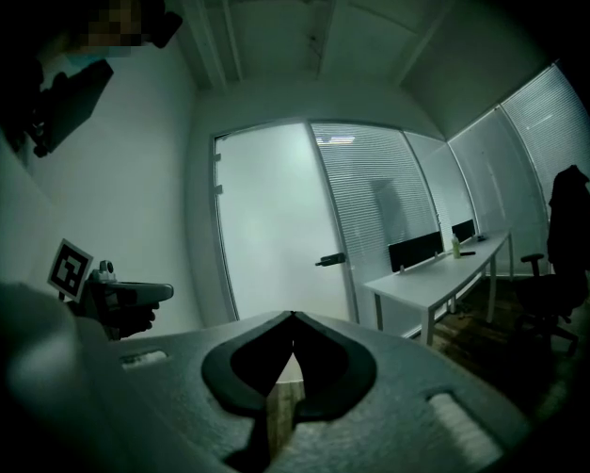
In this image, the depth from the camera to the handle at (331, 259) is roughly 95 cm.
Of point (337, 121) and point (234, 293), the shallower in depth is point (234, 293).
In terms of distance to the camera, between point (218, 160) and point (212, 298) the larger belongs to point (218, 160).
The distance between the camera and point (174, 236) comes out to 80 cm.
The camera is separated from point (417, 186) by 120 cm.
